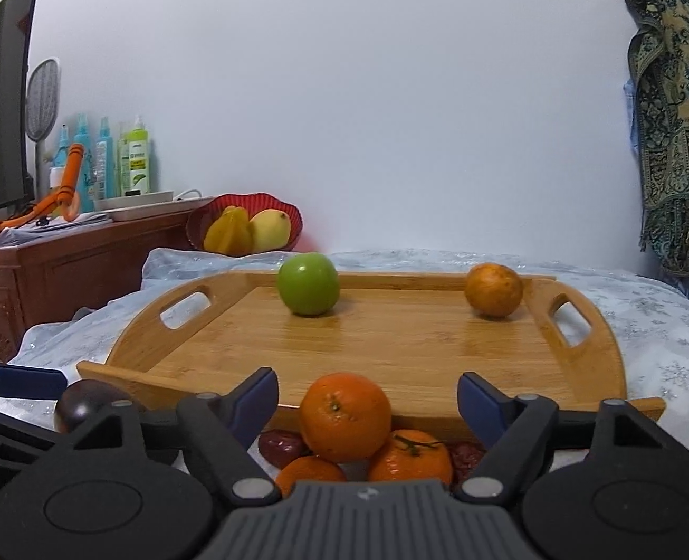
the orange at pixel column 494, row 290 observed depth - 12.3 inches
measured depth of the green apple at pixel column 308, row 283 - 13.8 inches
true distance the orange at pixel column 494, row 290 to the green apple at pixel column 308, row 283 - 6.4 inches
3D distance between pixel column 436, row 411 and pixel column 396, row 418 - 0.8 inches
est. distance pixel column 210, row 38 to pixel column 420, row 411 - 38.1 inches
